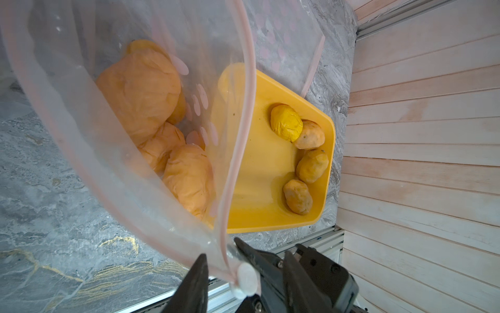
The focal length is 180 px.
1. Sideways move to line up with the yellow tray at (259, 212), please. A rough figure will do.
3cm right.
2. How far off is the potato at (299, 199) from the hand's fingertips? A rough figure will do.
34cm.
3. Advance the TCP 35cm along its approach direction: would it remain short of the yellow tray?
Nope.
